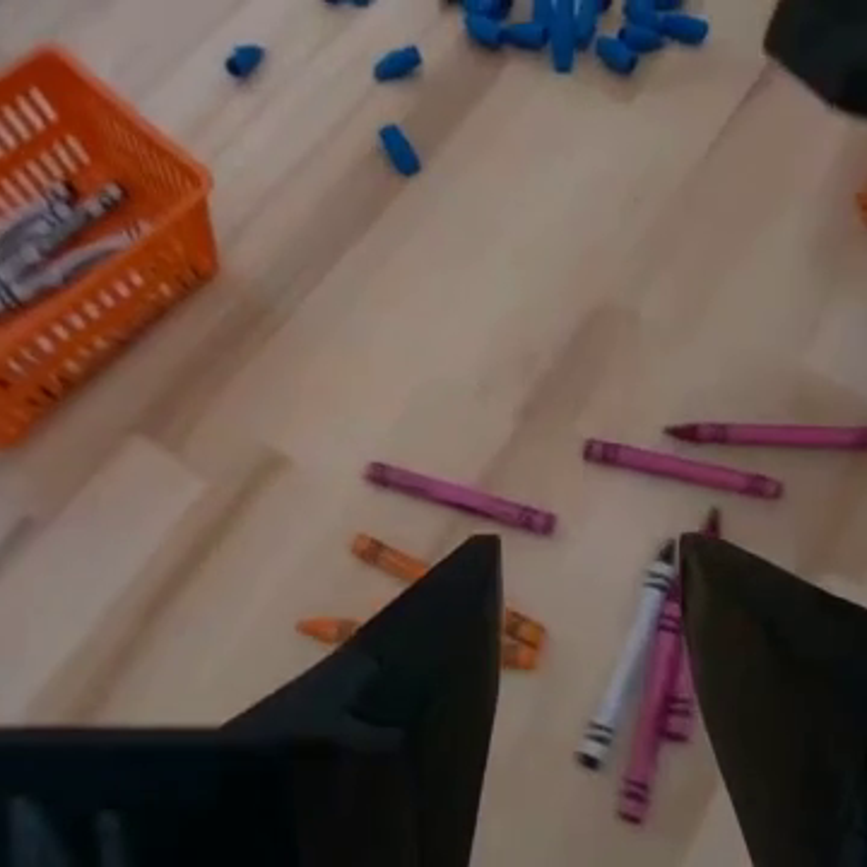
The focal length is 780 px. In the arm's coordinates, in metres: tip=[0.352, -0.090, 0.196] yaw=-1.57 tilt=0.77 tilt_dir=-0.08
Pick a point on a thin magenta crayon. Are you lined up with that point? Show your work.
Thin magenta crayon: at (634, 803)
Spot straight below the gripper: (520, 709)
Gap right in the picture ≈ 0.040 m
Gap up in the picture ≈ -0.032 m
Picture right, in the arm's axes = (cos(yaw), sin(yaw)) = (cos(-1.57), sin(-1.57)) = (0.001, -1.000)
Picture up, in the arm's axes = (-sin(yaw), cos(yaw)) = (1.000, 0.001)
Move = gap right · picture right + gap up · picture up = 0.040 · (0.001, -1.000) + (-0.032) · (1.000, 0.001) = (-0.032, -0.040) m
Goal = tip + move = (0.352, -0.090) + (-0.032, -0.040) = (0.320, -0.130) m
Distance to move = √((-0.032)² + (-0.040)²) = 0.051 m
Lined up (within 0.02 m)? 0.051 ≥ 0.02, so no
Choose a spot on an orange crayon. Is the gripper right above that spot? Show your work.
Orange crayon: at (393, 562)
Spot straight below the gripper: (520, 709)
Gap right in the picture ≈ -0.051 m
Gap up in the picture ≈ 0.054 m
Picture right, in the arm's axes = (cos(yaw), sin(yaw)) = (cos(-1.57), sin(-1.57)) = (0.001, -1.000)
Picture up, in the arm's axes = (-sin(yaw), cos(yaw)) = (1.000, 0.001)
Move = gap right · picture right + gap up · picture up = -0.051 · (0.001, -1.000) + 0.054 · (1.000, 0.001) = (0.054, 0.051) m
Goal = tip + move = (0.352, -0.090) + (0.054, 0.051) = (0.406, -0.039) m
Distance to move = √(0.054² + 0.051²) = 0.074 m
Lined up (within 0.02 m)? 0.074 ≥ 0.02, so no
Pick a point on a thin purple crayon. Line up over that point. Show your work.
Thin purple crayon: at (709, 432)
Spot straight below the gripper: (520, 709)
Gap right in the picture ≈ 0.077 m
Gap up in the picture ≈ 0.109 m
Picture right, in the arm's axes = (cos(yaw), sin(yaw)) = (cos(-1.57), sin(-1.57)) = (0.001, -1.000)
Picture up, in the arm's axes = (-sin(yaw), cos(yaw)) = (1.000, 0.001)
Move = gap right · picture right + gap up · picture up = 0.077 · (0.001, -1.000) + 0.109 · (1.000, 0.001) = (0.109, -0.077) m
Goal = tip + move = (0.352, -0.090) + (0.109, -0.077) = (0.461, -0.167) m
Distance to move = √(0.109² + (-0.077)²) = 0.133 m
Lined up before moving (within 0.02 m)? 0.133 ≥ 0.02, so no
